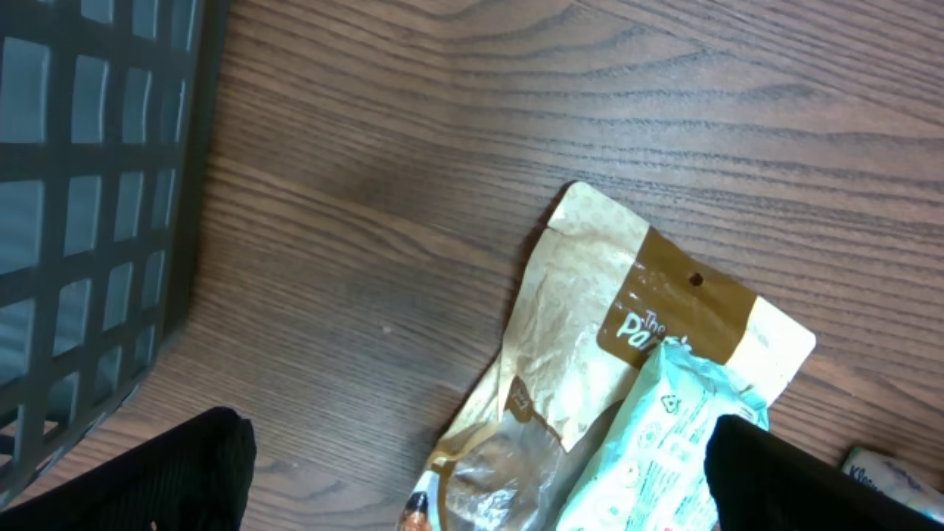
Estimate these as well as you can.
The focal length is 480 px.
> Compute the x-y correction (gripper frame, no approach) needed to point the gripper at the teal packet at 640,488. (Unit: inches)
Right: 3.0in; down: 4.4in
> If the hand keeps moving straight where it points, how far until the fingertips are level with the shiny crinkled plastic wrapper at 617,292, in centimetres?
12.1cm
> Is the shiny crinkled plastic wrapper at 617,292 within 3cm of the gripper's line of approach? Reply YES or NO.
NO
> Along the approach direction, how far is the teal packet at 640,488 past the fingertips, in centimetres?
7.8cm
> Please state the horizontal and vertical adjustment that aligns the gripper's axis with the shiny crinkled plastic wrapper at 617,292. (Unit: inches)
Right: 2.6in; down: 1.4in
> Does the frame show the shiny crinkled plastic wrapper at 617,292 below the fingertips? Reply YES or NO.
NO
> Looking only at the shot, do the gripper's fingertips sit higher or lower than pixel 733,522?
Higher
